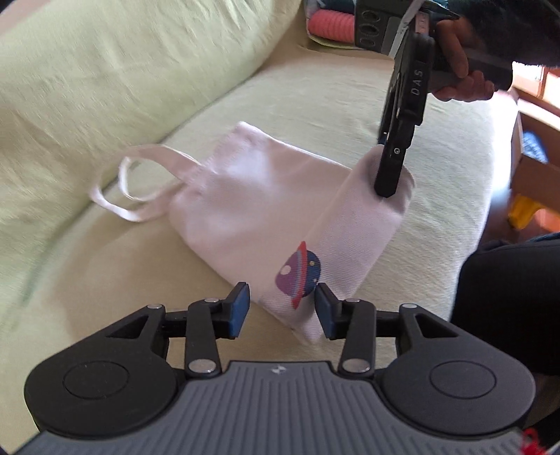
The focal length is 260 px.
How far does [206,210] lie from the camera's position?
0.255 meters

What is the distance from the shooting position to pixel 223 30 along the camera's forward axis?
453mm

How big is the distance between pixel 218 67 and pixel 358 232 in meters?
0.514

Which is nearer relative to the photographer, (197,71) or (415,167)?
(415,167)

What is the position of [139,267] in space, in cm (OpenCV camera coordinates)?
(-17.5, 4.6, 28.8)

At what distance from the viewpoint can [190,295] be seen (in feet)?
0.806

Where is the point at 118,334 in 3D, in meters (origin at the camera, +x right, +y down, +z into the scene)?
(-0.054, 0.035, 0.070)

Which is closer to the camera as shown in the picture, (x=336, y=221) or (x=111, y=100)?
(x=336, y=221)

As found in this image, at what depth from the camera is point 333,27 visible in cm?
57.1

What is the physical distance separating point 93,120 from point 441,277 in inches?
21.42

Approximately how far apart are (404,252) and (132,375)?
8.68 inches

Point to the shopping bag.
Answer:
(266, 196)

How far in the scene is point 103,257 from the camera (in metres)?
0.318

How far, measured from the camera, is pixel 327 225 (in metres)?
0.164

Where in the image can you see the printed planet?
[298, 273]

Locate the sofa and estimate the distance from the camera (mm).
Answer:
(315, 95), 419 mm

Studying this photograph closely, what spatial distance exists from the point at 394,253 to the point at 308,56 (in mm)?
587

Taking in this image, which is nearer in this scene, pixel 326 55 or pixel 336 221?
pixel 336 221

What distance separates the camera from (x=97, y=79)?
0.318 m

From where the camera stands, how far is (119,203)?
0.382 m
